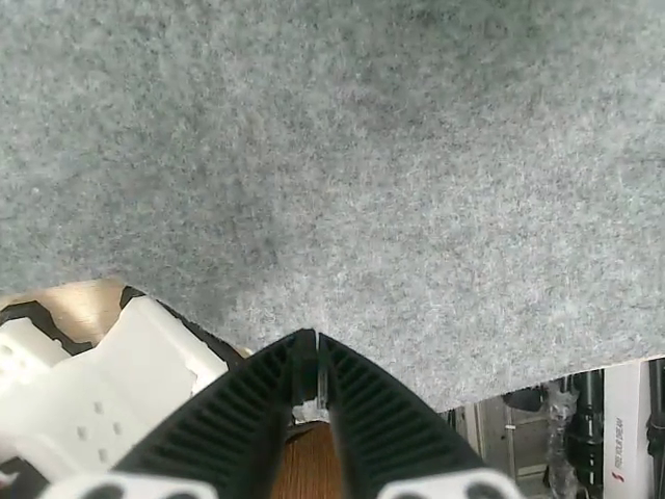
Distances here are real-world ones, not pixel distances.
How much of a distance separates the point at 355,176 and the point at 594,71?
0.10 meters

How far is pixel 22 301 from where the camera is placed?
0.693 ft

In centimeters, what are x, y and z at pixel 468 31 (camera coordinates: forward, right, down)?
(17.9, 4.8, -8.3)

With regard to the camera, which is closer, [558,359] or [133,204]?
[133,204]

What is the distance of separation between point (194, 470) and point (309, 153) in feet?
0.44

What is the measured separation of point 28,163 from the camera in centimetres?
18.5

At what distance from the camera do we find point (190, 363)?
0.666 feet

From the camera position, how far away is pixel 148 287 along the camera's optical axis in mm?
205

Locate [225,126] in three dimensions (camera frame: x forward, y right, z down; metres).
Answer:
(0.184, -0.046, -0.049)

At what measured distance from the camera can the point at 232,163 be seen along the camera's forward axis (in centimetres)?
19.0

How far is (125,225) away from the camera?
7.69 inches

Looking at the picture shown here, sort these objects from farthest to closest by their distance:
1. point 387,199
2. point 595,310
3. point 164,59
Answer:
point 595,310, point 387,199, point 164,59

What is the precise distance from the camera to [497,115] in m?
0.19

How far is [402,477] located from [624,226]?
18.5 centimetres

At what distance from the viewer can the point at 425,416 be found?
0.307 ft

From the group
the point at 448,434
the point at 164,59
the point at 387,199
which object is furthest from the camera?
the point at 387,199

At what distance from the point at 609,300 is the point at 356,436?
18.6 cm

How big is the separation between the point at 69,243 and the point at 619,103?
0.772ft

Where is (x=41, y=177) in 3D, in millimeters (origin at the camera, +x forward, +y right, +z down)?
(187, -120, -29)

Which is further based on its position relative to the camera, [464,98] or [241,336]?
[241,336]

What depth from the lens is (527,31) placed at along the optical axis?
180mm

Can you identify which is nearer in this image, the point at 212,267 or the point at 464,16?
the point at 464,16

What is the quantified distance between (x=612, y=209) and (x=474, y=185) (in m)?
0.07
